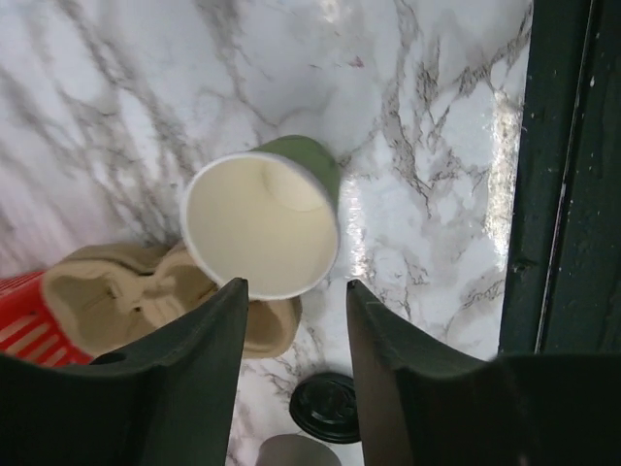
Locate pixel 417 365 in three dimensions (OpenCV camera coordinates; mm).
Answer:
(18, 23, 67)

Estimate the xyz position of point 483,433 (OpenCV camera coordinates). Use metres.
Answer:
(0.017, 0.019, 0.037)

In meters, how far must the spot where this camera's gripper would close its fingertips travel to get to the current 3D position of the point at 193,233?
0.096

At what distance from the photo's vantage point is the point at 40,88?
0.315 metres

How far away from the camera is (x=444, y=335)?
34.5cm

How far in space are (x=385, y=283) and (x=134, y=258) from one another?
0.210m

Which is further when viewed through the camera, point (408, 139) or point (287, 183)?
point (287, 183)

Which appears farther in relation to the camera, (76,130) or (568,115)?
(76,130)

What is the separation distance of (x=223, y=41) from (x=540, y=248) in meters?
0.285

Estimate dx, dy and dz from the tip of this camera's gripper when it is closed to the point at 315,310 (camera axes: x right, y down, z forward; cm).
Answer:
(0.9, 5.0, 21.3)

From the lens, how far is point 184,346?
0.267 ft

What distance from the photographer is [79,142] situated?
0.331 m

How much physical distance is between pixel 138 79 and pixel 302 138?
0.455 ft

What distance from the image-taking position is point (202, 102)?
0.294 meters

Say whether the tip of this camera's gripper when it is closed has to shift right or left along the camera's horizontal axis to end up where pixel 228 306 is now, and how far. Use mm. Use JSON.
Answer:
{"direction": "left", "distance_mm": 18}

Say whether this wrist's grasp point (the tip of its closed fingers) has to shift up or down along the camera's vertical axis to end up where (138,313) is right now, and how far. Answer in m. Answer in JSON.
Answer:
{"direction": "down", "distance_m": 0.053}

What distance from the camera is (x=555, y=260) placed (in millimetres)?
297

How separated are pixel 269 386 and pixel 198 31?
35.0 centimetres

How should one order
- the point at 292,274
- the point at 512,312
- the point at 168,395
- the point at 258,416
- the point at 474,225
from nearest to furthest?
the point at 168,395 → the point at 292,274 → the point at 474,225 → the point at 512,312 → the point at 258,416

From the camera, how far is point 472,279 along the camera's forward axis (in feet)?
1.034

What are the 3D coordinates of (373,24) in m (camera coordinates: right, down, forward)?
(0.039, -0.140, 0.248)

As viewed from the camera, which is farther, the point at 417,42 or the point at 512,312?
the point at 512,312

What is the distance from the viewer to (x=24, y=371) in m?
0.038

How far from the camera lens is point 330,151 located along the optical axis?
291 millimetres

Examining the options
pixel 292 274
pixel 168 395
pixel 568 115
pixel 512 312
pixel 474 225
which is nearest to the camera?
pixel 168 395

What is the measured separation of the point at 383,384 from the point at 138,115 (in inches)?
12.30

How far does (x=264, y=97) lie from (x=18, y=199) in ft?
0.916
